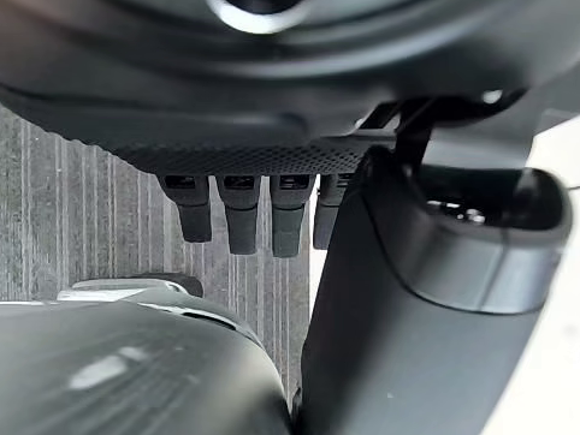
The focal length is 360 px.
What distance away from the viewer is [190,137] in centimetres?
6.7

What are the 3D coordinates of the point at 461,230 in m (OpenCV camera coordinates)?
(0.024, 0.002, 0.052)

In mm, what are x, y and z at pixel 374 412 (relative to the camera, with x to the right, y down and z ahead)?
(17, 39, 71)

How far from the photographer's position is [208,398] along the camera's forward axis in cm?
8.0

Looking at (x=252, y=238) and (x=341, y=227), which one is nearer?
(x=341, y=227)

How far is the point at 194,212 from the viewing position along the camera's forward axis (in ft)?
0.503

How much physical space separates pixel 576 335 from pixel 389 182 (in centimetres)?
33.9

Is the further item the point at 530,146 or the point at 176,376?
the point at 176,376

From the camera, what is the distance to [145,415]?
68 millimetres

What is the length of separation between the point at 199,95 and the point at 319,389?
6.6 centimetres

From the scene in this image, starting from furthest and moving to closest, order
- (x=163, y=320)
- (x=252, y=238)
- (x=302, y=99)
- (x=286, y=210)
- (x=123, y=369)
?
(x=252, y=238) > (x=286, y=210) > (x=163, y=320) > (x=123, y=369) > (x=302, y=99)

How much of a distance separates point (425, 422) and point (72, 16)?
89mm

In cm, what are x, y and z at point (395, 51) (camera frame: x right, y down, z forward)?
(1.3, -2.1, 4.9)

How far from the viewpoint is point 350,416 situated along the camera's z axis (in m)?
0.073

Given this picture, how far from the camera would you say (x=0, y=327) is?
7.9 cm

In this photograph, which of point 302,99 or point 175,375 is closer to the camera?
point 302,99

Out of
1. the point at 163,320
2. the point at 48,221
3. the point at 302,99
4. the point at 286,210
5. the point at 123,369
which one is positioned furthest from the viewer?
the point at 48,221

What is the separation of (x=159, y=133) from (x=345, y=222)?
3.7cm

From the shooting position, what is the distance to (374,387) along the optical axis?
6.8cm

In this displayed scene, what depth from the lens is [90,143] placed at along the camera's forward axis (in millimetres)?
69

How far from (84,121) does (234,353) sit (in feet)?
0.222

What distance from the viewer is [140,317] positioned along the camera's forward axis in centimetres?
9.5

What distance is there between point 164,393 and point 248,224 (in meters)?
0.100
